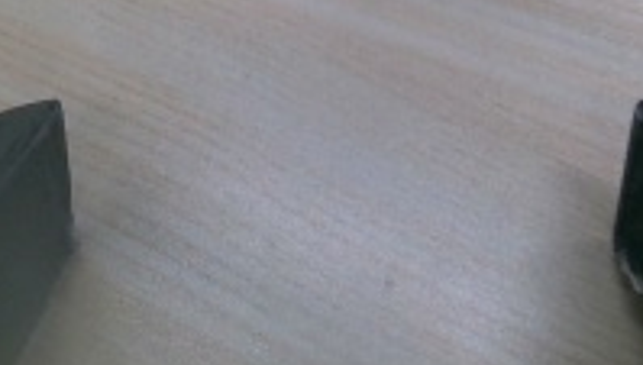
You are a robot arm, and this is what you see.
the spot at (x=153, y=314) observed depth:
104 mm.
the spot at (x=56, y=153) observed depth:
86 mm.
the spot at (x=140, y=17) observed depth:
123 mm.
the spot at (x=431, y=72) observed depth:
121 mm.
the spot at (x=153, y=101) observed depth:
117 mm.
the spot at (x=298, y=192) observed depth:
112 mm.
